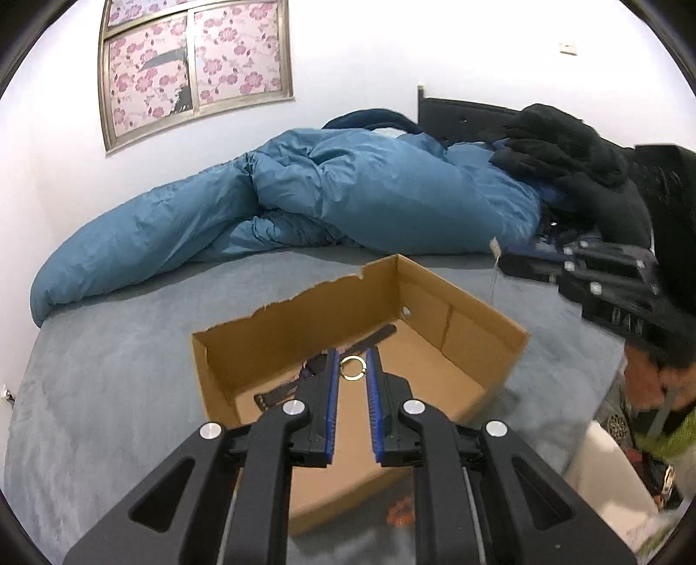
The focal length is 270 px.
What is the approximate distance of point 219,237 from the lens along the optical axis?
2.035 feet

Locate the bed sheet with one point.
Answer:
(109, 383)

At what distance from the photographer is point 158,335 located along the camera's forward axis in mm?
419

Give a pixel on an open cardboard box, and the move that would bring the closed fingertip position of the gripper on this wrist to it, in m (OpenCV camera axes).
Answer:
[457, 322], offset (0.140, 0.003, 0.190)

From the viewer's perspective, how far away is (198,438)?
0.200ft

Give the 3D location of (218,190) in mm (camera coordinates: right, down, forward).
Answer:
(-312, -246, 559)

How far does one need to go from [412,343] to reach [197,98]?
79.09 inches

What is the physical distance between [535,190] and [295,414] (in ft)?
2.901

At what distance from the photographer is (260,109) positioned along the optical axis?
1449 millimetres

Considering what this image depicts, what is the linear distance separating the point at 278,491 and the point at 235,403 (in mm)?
308

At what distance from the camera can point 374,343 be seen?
1.273 ft

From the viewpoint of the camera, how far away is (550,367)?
31.5 cm

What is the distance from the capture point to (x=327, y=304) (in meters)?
0.349

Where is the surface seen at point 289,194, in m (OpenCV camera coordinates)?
(-0.126, -0.212, 0.542)

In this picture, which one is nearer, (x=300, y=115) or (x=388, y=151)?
(x=388, y=151)

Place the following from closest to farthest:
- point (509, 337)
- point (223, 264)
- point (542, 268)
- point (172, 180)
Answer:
point (542, 268) < point (509, 337) < point (223, 264) < point (172, 180)

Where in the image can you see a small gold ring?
(353, 368)

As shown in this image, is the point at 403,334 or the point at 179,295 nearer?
the point at 403,334

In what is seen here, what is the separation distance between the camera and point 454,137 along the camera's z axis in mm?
1206

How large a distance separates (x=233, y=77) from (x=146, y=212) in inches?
61.19

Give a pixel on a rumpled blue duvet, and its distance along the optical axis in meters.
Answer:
[326, 196], 0.502 meters
